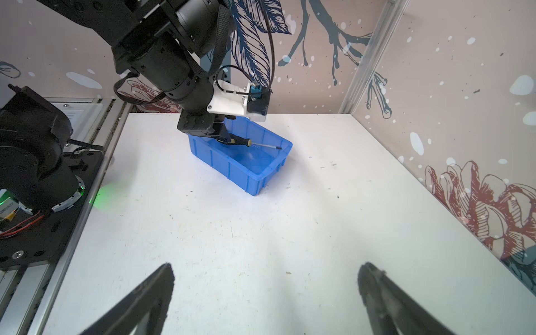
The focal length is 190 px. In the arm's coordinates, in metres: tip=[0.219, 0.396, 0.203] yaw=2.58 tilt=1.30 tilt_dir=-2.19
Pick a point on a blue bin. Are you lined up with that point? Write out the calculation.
Blue bin: at (222, 155)
Going straight down, the gripper lands: below the image
Gap right in the image ≈ -0.054 m
Gap up in the image ≈ 0.238 m
Image right, in the arm's axes = (cos(yaw), sin(yaw)) = (cos(2.58), sin(2.58)) = (-0.846, 0.533)
Image up, in the arm's axes = (-sin(yaw), cos(yaw)) = (-0.533, -0.846)
Move = gap right × image right + gap up × image up = -0.054 × (-0.846, 0.533) + 0.238 × (-0.533, -0.846) = (-0.081, -0.230) m
New position = tip + move = (0.219, 0.396) + (-0.081, -0.230) = (0.138, 0.166) m
Length of the move = √((-0.081)² + (-0.230)²) = 0.244 m
Lined up (within 0.02 m)? 0.244 ≥ 0.02, so no
